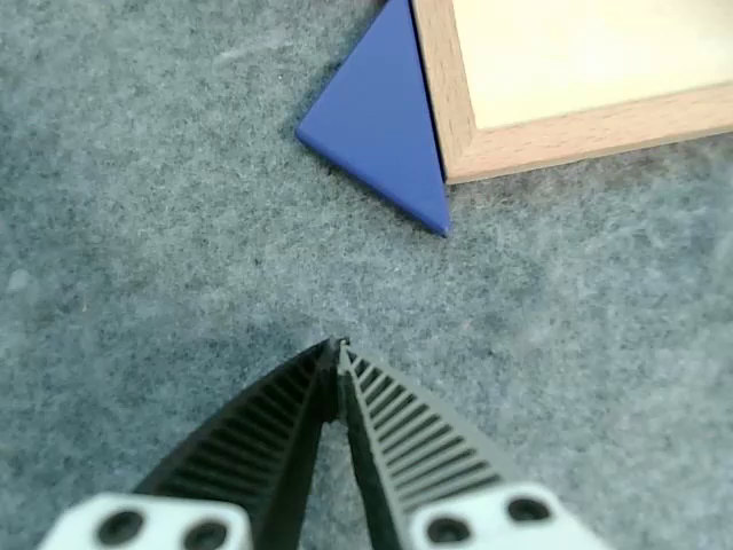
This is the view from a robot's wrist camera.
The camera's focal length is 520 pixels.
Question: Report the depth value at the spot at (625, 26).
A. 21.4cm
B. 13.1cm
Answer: B

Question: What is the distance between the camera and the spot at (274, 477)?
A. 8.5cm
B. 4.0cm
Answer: A

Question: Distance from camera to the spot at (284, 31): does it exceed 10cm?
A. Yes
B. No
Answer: A

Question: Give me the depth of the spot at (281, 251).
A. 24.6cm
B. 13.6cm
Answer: B

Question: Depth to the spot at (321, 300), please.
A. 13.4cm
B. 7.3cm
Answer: A

